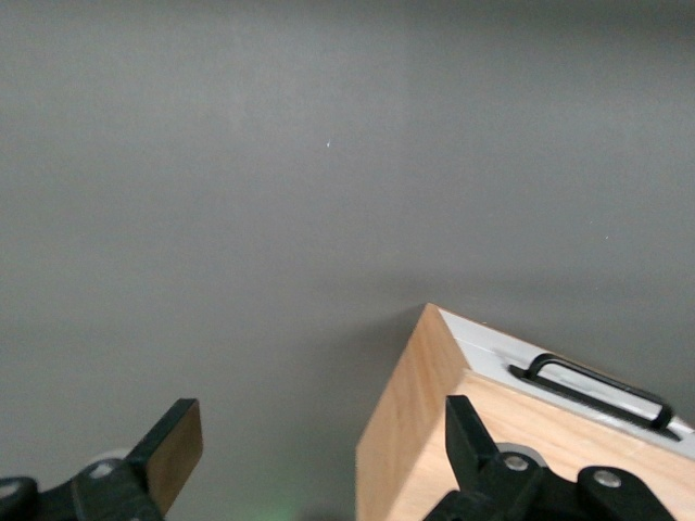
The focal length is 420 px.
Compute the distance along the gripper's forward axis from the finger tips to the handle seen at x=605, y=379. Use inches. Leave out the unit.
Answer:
11.1
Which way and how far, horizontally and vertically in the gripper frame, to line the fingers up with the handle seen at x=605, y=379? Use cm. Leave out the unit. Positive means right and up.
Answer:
(28.5, -8.6)
